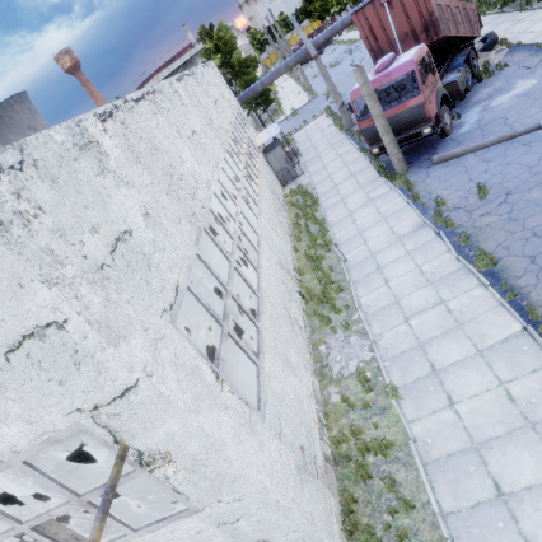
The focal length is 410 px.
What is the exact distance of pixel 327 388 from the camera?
409 inches

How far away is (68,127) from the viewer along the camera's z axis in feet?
20.3

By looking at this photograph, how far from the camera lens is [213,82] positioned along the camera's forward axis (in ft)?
72.8

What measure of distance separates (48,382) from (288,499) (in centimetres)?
388

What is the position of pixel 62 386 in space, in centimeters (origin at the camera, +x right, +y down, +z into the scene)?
(-245, 137, 466)

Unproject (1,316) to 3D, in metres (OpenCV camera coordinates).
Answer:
(-2.80, 0.48, 4.19)

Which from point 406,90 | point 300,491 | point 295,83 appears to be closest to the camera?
point 300,491

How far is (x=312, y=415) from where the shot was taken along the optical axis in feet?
29.4

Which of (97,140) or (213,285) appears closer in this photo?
(97,140)

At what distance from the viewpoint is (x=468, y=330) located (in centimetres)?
932

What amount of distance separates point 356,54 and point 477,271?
152 feet

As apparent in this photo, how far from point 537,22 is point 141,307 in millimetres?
26895

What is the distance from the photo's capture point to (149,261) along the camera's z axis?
243 inches

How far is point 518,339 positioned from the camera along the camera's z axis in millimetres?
8445

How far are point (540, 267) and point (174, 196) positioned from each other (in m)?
8.48

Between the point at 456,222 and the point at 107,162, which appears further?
the point at 456,222

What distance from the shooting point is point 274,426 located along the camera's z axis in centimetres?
692

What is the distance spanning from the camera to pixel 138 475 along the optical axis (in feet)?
18.2

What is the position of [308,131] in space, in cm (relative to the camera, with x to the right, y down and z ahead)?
(298, -1094, 3386)

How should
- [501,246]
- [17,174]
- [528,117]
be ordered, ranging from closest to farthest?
[17,174] < [501,246] < [528,117]

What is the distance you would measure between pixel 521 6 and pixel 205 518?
31424 mm

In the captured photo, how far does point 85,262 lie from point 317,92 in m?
45.5
